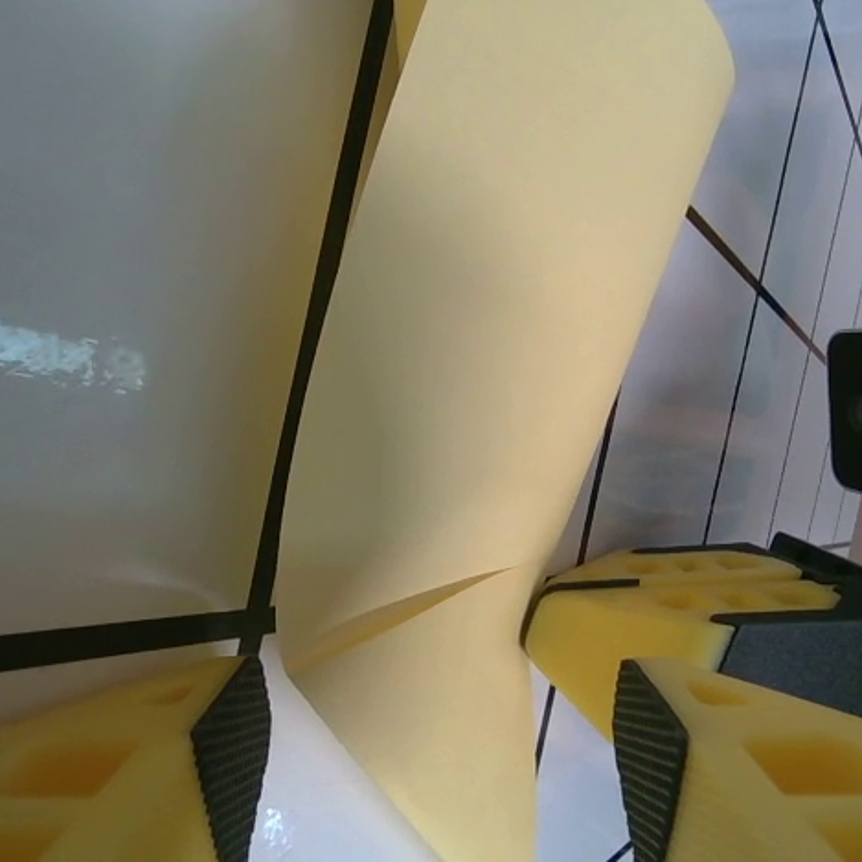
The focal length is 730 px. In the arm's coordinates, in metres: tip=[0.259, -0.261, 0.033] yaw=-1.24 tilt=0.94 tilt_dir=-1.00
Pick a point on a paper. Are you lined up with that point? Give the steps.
Paper: at (489, 348)
Going straight down, the gripper lands at: (327, 637)
Offset right in the image ≈ 0.033 m
Offset up in the image ≈ 0.040 m
Image right, in the arm's axes = (cos(yaw), sin(yaw)) = (cos(-1.24), sin(-1.24)) = (0.325, -0.946)
Image up, in the arm's axes = (-sin(yaw), cos(yaw)) = (0.946, 0.325)
Move = offset right × image right + offset up × image up = 0.033 × (0.325, -0.946) + 0.040 × (0.946, 0.325) = (0.049, -0.018) m
Goal = tip + move = (0.259, -0.261) + (0.049, -0.018) = (0.308, -0.279) m
Length of the move = √(0.049² + (-0.018)²) = 0.052 m
Lined up (within 0.02 m)? 0.052 ≥ 0.02, so no
